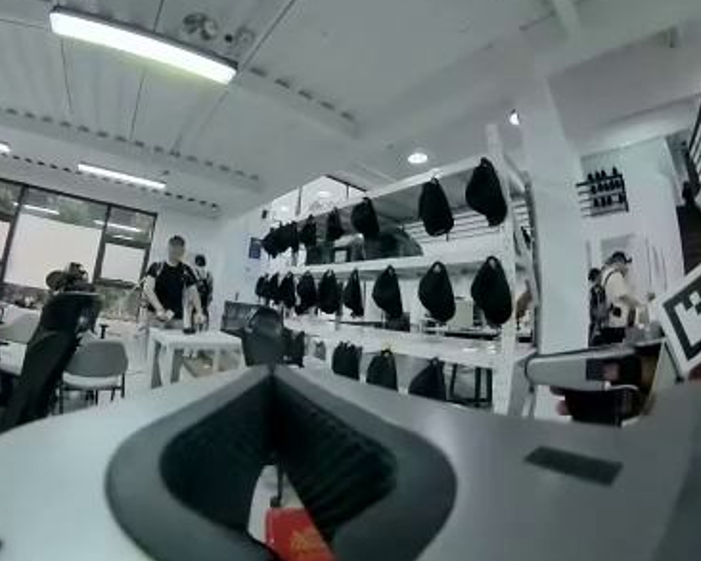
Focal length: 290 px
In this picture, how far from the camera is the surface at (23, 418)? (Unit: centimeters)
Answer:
approx. 56.5 centimeters
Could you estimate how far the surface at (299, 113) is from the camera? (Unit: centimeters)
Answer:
approx. 209.6 centimeters
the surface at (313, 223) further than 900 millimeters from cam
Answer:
yes
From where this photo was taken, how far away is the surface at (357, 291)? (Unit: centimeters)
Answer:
approx. 167.6 centimeters
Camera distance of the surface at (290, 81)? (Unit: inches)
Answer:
approx. 76.4 inches
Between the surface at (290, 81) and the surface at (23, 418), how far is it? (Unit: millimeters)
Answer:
approx. 2635 millimeters
